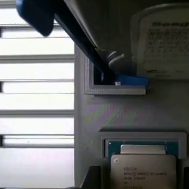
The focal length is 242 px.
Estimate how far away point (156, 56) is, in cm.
8.6
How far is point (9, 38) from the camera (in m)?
0.17
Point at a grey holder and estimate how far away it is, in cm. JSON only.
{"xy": [182, 139], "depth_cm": 15.3}
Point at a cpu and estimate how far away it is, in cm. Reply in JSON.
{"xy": [144, 182], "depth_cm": 15.1}
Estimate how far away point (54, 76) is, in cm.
17.4
